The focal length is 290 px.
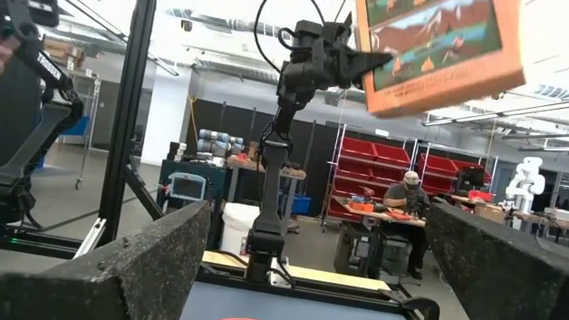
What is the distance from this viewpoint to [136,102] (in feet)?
2.144

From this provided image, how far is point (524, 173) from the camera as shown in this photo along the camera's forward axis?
9.270 ft

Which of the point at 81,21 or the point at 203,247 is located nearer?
the point at 203,247

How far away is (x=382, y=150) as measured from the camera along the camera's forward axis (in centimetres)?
394.4

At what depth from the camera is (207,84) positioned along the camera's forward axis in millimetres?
4724

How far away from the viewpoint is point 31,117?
2.683 m

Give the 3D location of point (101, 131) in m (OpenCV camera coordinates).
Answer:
(-2.642, -0.406, 4.203)

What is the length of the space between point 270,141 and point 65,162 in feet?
14.584

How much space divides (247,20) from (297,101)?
11.365 feet

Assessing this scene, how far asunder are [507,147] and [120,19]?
6.011m

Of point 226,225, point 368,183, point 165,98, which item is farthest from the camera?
point 165,98

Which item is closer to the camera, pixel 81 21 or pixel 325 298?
pixel 325 298

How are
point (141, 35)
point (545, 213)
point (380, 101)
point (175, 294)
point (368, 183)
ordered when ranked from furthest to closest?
point (368, 183) > point (545, 213) > point (141, 35) > point (380, 101) > point (175, 294)

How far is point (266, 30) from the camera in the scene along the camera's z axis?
3.627 m

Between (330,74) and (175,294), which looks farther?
(330,74)

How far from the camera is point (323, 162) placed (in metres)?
4.093

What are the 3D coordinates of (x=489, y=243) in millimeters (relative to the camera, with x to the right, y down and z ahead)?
(53, 21, 73)

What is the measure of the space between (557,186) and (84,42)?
23.970 ft

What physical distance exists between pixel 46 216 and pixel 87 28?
2728mm

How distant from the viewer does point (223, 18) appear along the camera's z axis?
3.632 metres

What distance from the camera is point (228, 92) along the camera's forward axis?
15.530 ft

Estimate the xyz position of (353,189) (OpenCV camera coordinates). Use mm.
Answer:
(918, 384, 3854)

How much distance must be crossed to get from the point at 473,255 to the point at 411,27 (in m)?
0.442
